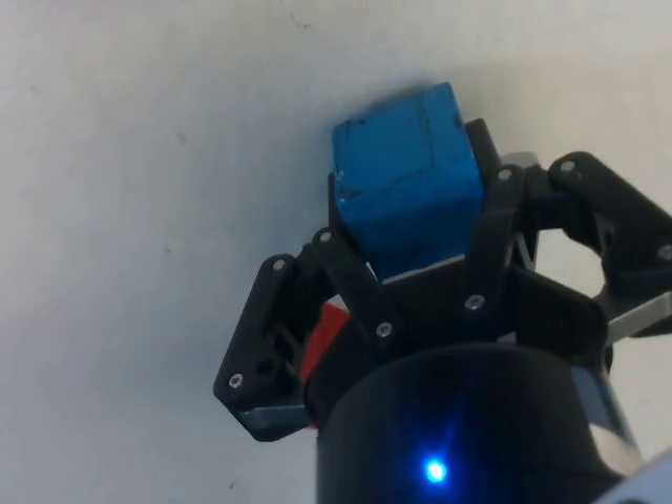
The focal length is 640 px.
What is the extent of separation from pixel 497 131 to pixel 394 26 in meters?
0.067

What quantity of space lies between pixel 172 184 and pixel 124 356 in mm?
136

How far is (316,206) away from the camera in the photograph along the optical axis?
0.301m

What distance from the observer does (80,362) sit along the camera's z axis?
37.9cm

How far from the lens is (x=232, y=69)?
0.821 ft

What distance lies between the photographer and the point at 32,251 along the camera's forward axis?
0.315 meters

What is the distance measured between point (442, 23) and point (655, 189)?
13.8cm

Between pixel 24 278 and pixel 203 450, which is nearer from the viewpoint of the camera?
pixel 24 278

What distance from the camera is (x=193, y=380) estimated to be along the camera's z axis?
1.303 feet

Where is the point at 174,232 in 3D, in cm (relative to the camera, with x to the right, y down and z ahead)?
(-7.9, -1.5, 31.0)

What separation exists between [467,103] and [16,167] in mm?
195

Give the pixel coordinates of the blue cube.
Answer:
[407,176]

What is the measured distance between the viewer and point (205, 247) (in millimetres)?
317

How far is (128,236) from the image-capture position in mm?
310

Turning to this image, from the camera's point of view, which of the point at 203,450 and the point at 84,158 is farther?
the point at 203,450

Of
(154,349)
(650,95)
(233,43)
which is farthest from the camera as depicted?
(154,349)

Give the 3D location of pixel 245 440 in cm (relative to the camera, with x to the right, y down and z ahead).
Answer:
(-6.5, 12.4, 44.8)

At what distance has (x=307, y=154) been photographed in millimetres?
280
